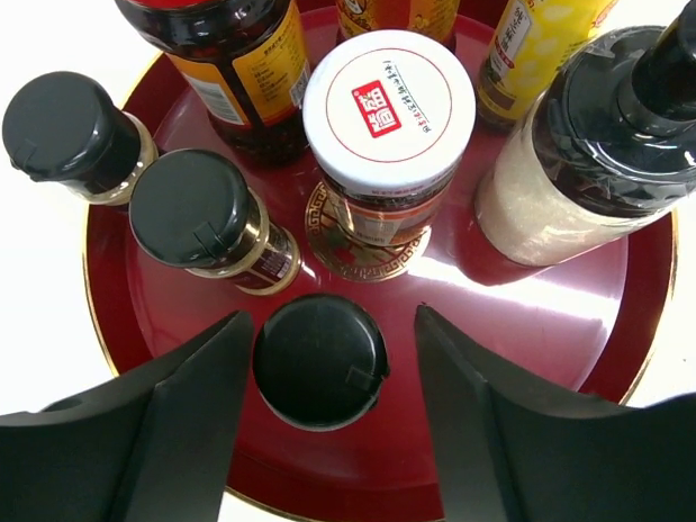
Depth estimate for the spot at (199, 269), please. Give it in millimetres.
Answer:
156 mm, roughly.
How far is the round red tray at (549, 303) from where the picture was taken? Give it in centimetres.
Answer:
Maybe 23.2 cm.
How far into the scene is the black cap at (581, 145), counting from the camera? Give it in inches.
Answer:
Maybe 5.2 in.
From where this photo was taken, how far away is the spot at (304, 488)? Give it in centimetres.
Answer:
It's about 21.7 cm away.
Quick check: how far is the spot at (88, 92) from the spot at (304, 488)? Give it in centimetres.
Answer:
Looks like 19.6 cm.
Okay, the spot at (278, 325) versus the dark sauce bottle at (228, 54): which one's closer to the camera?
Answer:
The spot at (278, 325) is closer.
